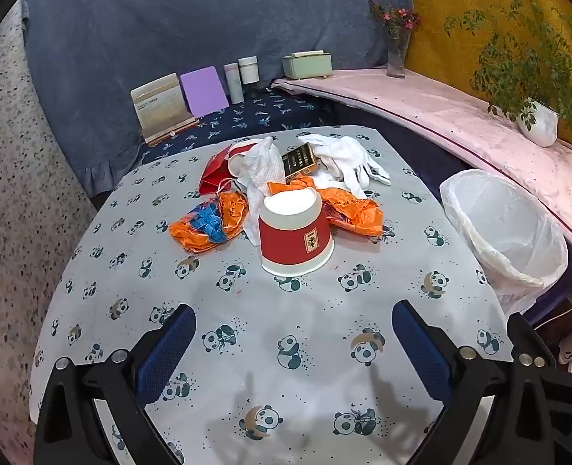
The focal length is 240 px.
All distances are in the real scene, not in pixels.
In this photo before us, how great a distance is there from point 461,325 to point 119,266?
446mm

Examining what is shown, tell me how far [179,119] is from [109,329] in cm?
80.6

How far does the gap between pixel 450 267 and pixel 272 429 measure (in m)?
0.246

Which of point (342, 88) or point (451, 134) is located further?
point (342, 88)

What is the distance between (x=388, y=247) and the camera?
10.37 inches

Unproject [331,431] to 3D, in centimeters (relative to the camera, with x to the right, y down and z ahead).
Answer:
(3.5, 16.0, 14.2)

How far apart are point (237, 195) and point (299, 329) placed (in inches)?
8.41

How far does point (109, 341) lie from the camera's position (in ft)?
0.701

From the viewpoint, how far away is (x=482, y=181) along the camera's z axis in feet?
1.083

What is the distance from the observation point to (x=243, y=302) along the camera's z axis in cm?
24.1

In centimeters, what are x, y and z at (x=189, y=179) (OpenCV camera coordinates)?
(-19.3, -10.5, 44.5)

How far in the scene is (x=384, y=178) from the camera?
0.353m

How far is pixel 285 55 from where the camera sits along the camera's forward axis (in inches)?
35.09

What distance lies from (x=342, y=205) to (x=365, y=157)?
4.67 inches

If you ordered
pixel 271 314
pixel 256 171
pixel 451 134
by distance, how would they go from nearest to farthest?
pixel 271 314
pixel 256 171
pixel 451 134

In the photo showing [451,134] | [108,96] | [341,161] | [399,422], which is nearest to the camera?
[399,422]

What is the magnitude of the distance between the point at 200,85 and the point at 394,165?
34.35 inches

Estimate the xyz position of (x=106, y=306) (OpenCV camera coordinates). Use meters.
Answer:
(-0.247, 0.101, 0.251)

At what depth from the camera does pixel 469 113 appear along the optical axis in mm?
522

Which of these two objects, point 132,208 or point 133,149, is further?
point 133,149

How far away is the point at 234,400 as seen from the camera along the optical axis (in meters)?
0.169

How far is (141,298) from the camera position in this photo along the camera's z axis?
0.258 m

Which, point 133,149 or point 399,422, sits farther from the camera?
point 133,149
